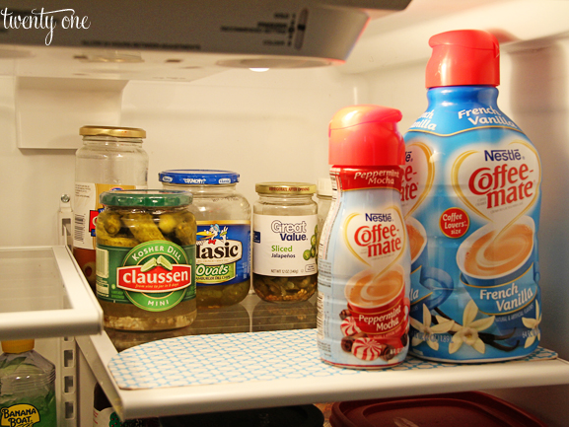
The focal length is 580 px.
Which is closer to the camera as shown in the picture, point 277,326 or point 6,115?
point 277,326

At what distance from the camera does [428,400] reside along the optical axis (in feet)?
2.78

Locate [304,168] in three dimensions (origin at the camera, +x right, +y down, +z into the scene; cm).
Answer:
(4, -9, 117)

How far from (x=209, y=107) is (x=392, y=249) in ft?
1.92

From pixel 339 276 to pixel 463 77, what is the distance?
0.89 feet

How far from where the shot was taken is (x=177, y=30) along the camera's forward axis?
1.68ft

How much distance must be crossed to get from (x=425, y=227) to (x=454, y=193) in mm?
50

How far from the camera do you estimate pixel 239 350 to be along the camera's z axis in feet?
2.30

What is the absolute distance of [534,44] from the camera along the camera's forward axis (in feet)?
2.44

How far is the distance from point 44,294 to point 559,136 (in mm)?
715

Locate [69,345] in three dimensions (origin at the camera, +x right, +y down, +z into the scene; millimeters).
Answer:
(-370, 228, 992)

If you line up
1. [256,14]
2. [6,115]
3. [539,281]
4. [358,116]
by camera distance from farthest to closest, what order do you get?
[6,115] → [539,281] → [358,116] → [256,14]

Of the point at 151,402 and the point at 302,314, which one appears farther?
the point at 302,314

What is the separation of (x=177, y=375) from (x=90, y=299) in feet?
0.40

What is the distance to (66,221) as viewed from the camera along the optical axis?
38.8 inches

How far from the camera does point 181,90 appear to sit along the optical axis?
3.52 feet

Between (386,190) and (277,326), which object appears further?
(277,326)

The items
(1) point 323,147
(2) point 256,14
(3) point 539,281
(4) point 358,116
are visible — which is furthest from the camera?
(1) point 323,147

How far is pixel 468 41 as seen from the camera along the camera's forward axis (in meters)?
0.66

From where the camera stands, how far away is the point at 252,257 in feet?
3.00

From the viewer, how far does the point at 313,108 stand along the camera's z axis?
1164 millimetres

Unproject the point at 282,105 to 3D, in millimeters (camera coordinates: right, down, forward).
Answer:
(-4, -214, 1141)

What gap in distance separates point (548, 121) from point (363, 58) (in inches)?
15.6
